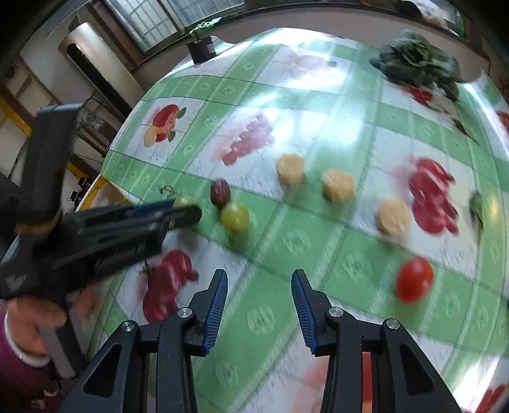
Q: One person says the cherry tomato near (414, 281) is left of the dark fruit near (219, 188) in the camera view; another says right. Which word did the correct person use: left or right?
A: Right
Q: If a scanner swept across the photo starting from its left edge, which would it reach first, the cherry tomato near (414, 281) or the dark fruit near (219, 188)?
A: The dark fruit
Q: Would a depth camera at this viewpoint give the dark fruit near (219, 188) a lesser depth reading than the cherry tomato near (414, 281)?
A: No
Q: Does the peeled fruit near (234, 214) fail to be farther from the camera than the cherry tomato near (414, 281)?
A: No
